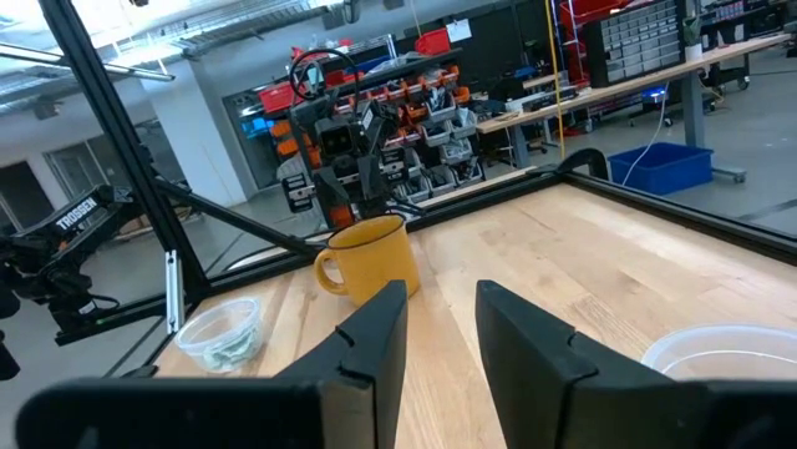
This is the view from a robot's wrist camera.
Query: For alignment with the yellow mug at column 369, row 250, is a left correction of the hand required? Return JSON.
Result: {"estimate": true}
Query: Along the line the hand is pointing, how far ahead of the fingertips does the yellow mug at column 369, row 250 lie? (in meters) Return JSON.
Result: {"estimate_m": 0.346}
